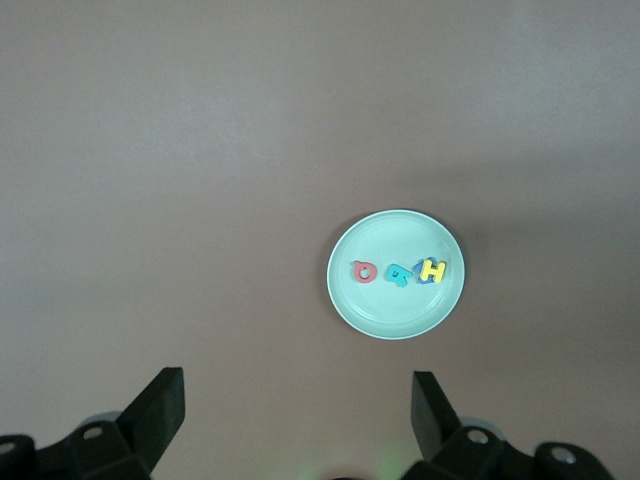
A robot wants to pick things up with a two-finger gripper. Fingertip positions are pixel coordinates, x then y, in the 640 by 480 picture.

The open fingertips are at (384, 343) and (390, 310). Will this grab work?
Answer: Yes

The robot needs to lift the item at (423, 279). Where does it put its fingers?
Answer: [[409, 270], [461, 247]]

